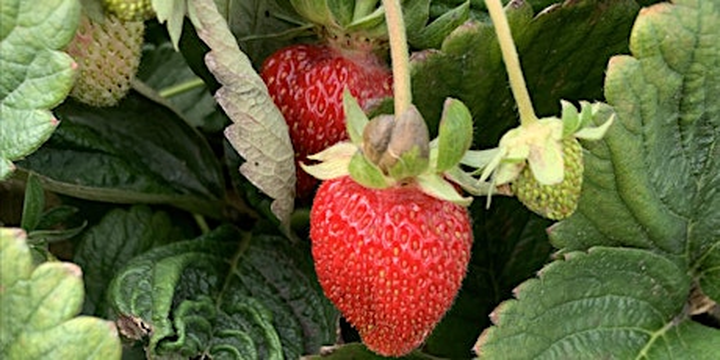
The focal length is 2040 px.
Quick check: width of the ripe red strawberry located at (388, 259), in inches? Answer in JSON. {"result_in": 1.3}
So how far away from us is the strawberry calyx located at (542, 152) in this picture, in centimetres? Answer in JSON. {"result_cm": 40.3}
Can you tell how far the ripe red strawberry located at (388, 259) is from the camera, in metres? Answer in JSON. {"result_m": 0.413}
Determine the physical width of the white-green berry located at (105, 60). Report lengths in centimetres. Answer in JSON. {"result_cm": 2.0}
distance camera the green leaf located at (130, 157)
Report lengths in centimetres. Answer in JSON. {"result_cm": 50.5}
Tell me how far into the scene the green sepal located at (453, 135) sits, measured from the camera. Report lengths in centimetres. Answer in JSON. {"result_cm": 40.1}
